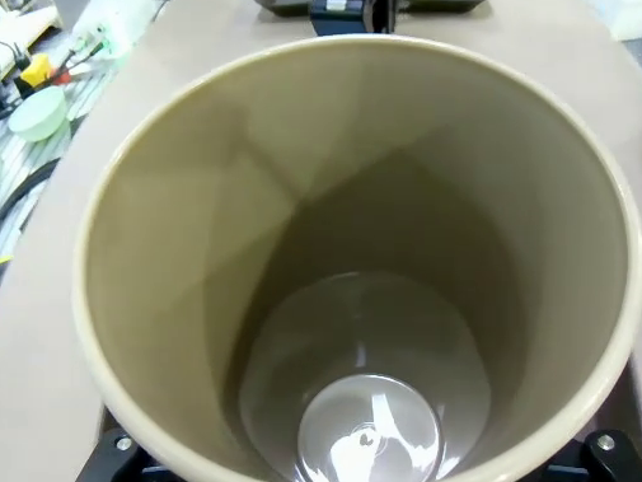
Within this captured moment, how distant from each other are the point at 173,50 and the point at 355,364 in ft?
1.539

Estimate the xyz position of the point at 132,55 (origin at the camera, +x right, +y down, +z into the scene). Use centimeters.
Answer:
(-23.7, -22.7, 50.9)

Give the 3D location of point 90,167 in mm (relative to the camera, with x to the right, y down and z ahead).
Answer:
(-212, -66, 385)

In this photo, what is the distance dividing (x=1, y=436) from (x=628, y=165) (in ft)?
1.665

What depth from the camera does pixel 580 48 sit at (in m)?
0.410

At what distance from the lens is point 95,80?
772 mm

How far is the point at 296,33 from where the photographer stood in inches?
18.72

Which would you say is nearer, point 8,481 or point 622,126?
point 8,481

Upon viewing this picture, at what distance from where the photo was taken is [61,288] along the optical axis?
30.9cm

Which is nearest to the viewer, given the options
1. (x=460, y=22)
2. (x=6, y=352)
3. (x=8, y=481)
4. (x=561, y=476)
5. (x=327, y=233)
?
(x=561, y=476)

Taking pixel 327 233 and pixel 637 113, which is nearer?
pixel 327 233

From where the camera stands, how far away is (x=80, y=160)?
39.6 cm

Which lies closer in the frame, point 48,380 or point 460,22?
point 48,380

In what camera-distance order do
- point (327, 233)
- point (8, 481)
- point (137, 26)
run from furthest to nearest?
point (137, 26), point (8, 481), point (327, 233)

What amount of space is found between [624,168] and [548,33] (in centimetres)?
21.6

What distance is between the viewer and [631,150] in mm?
315

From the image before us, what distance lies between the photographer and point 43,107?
0.656m

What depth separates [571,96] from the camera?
36.3 cm

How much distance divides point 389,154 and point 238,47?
406 mm

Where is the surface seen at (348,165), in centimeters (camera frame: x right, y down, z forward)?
(0.8, -2.2, 13.7)

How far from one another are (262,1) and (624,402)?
20.85 inches

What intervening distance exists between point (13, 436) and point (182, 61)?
0.406m

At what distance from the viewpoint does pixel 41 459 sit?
23.3 cm
